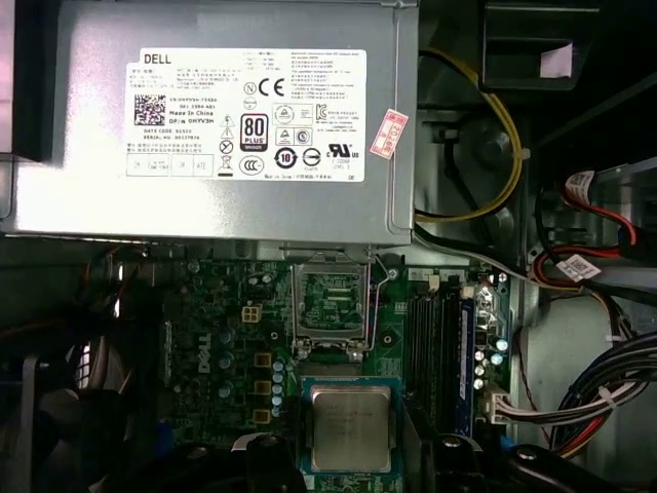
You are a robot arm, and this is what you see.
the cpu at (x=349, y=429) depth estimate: 14.9 cm
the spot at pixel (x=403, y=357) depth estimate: 26.9 cm
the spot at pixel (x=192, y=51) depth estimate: 13.0 cm
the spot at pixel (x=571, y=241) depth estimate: 27.1 cm
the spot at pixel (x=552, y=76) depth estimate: 13.3 cm
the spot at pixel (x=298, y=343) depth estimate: 26.4 cm
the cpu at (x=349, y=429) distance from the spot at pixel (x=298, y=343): 11.8 cm
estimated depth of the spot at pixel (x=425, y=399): 26.4 cm
